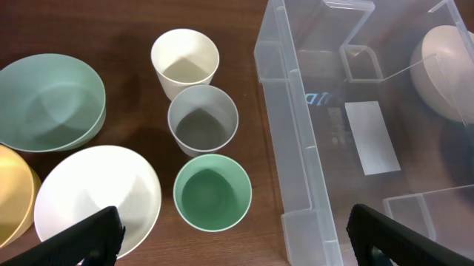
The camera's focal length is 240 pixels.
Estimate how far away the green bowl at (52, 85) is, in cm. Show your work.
True size ≈ 11.5 cm
Edges: (52, 54), (52, 150)
Apparent size = 150 - 54 = 96 px
Distance = focal length × true size / apparent size = 240 × 11.5 / 96 = 28.8 cm
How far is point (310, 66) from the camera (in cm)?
42.2
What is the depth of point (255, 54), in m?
0.397
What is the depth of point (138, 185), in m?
0.297
